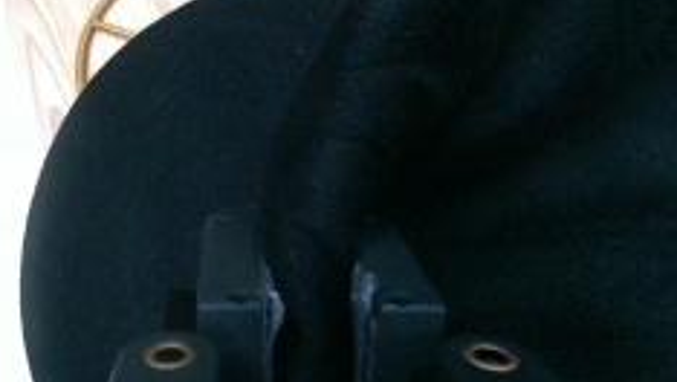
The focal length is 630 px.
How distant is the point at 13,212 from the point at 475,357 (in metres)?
0.306

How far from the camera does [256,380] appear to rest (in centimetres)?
8.2

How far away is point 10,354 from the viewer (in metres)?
0.294

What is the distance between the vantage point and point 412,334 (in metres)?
0.081

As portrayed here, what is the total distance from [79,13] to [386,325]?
0.346 meters

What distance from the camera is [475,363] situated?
2.94 inches

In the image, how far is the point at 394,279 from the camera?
8.7 centimetres

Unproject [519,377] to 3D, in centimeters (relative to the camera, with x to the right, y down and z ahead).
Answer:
(2.0, 2.1, 7.3)

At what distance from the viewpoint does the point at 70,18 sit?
1.178 feet

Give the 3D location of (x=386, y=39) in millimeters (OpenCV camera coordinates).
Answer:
(7, -23, 100)

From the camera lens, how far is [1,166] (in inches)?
12.72

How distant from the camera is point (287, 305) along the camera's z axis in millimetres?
90

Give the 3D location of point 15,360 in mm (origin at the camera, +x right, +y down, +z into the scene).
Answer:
(-164, 86, 294)

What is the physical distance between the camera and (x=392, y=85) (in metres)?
0.101
